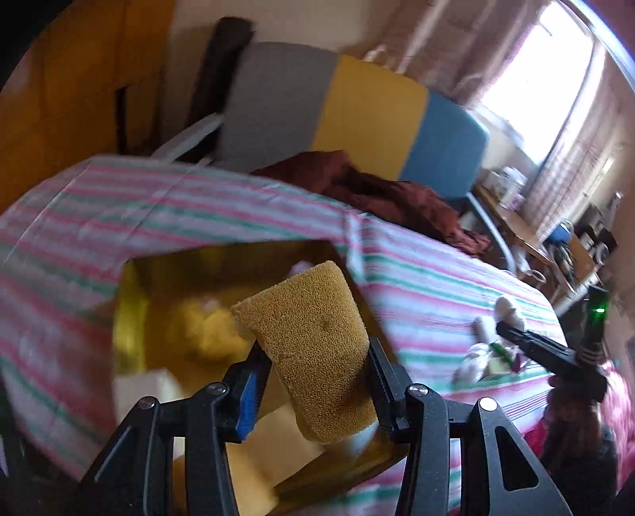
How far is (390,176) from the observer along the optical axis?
915mm

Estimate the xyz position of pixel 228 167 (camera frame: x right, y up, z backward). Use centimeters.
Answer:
(-34.4, 43.4, -84.4)

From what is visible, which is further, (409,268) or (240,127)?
(240,127)

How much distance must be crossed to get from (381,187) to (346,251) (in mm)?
290

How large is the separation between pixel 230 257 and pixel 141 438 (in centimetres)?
26.1

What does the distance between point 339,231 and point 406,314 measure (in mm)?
187

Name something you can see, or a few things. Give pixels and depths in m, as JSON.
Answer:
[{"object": "open gold box", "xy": [131, 317], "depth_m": 0.225}, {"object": "brown sponge", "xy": [313, 349], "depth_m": 0.099}, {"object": "striped counter", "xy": [436, 286], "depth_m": 0.424}]

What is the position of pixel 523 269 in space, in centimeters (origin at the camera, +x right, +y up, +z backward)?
(110.1, 4.4, -94.9)

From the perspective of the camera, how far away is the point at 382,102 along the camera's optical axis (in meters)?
0.728

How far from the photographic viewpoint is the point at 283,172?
547mm

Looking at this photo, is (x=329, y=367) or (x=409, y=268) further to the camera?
(x=409, y=268)

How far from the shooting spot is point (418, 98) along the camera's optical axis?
70.8 centimetres

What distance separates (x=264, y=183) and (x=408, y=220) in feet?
1.189

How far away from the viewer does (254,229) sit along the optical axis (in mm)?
377

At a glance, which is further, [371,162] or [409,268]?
[371,162]

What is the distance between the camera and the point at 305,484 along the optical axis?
0.176 meters

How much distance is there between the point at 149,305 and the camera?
0.818ft

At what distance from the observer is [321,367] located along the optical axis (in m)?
0.098
